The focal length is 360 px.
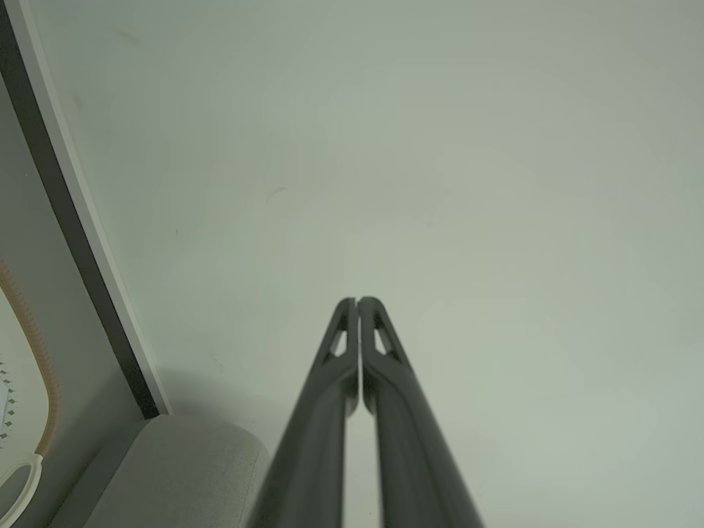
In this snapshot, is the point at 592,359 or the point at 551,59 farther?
the point at 592,359

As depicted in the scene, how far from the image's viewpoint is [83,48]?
47.6cm

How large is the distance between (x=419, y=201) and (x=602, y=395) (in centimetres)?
61.7

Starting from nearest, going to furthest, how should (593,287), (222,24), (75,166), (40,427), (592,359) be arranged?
(40,427) → (222,24) → (75,166) → (593,287) → (592,359)

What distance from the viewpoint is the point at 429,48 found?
1.544 feet

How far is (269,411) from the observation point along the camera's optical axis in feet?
2.657

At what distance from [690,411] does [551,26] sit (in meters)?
0.876

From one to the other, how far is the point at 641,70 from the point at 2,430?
927 mm

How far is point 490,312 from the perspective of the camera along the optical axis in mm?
665

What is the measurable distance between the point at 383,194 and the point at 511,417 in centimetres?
60.7

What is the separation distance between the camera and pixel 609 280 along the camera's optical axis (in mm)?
624

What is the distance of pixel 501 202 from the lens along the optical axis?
22.29 inches

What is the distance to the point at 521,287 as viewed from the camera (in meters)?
0.637

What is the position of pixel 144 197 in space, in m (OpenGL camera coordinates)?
(-0.333, 0.107, -0.574)

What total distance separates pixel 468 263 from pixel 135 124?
1.852ft

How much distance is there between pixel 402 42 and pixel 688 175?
479 mm

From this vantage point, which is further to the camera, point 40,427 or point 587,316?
point 587,316

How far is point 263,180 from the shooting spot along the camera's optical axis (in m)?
0.556

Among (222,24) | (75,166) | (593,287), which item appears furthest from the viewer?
(593,287)

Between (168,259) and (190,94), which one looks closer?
(190,94)

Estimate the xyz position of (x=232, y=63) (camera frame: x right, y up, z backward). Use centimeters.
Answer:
(-16.0, 26.9, -48.3)

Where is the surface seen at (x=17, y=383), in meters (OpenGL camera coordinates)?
(-0.395, -0.141, -0.400)

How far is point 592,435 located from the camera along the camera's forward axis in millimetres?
819
